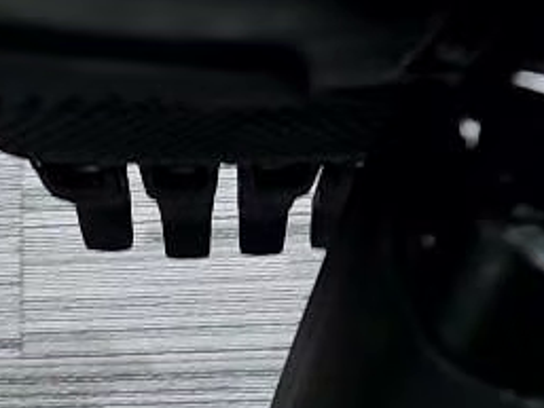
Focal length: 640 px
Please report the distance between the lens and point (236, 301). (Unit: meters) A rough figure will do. approx. 0.62 m
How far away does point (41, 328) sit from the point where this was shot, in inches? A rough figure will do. approx. 24 in
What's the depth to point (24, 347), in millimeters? approx. 604 mm
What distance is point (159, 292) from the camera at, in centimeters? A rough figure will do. approx. 63 cm
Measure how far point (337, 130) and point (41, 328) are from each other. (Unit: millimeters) approx. 606 mm
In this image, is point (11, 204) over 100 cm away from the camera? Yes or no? no
